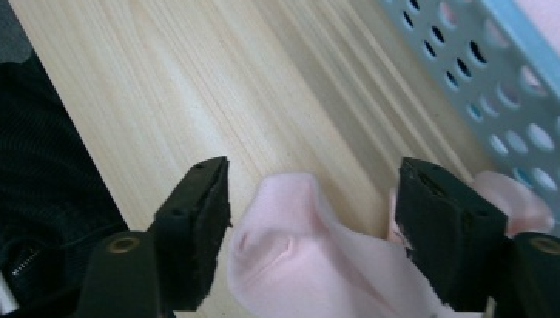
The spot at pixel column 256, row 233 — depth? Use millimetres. Approx. 147 mm
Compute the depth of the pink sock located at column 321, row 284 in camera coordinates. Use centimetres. Approx. 15.4 cm
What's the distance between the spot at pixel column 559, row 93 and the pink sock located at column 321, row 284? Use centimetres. Approx. 11.8 cm
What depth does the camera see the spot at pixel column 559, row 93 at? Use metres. Approx. 0.068 m
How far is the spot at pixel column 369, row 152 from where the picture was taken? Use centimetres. Approx. 15.6 cm
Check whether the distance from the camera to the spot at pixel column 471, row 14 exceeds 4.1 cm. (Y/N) Y
